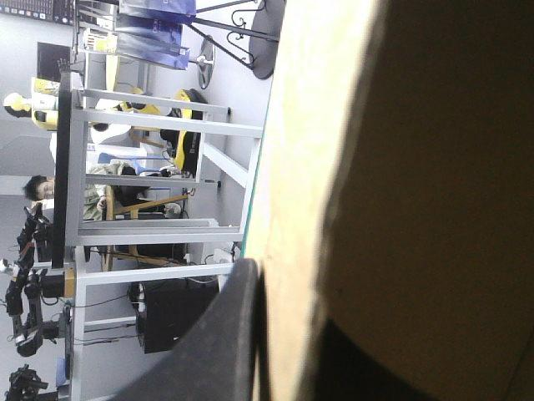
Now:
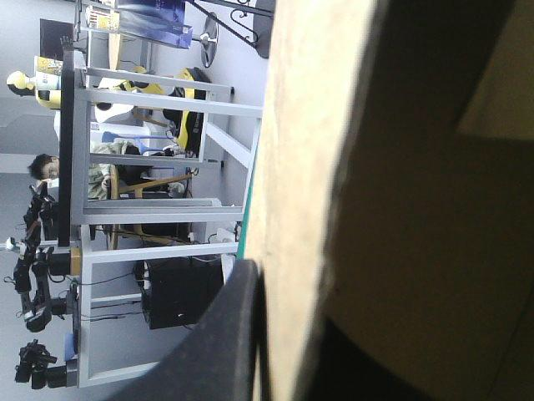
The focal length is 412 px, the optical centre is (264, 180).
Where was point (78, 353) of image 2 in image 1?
[70, 379]
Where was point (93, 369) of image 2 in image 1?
[86, 396]
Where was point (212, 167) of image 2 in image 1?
[209, 187]
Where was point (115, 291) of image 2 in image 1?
[109, 314]
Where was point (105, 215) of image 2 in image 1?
[100, 236]
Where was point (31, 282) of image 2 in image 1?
[23, 305]
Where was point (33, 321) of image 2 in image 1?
[24, 345]
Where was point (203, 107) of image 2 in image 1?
[200, 127]
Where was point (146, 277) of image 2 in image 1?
[141, 299]
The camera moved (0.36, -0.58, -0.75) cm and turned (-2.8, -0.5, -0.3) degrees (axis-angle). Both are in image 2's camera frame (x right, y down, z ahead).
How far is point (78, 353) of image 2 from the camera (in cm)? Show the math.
In image 1: (70, 379)
Lens distortion: small
Corrected for the turn = (70, 379) rotated by (2.8, 0.5, 0.3) degrees = (78, 353)
Shift in x = 78 - 78 = 0 px, too small to triangulate
Depth ≈ 273.2 cm
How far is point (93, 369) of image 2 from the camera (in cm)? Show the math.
In image 1: (86, 396)
Lens distortion: small
Corrected for the turn = (86, 396) rotated by (2.8, 0.5, 0.3) degrees = (93, 369)
Shift in x = 93 - 93 = 0 px, too small to triangulate
Depth ≈ 326.4 cm
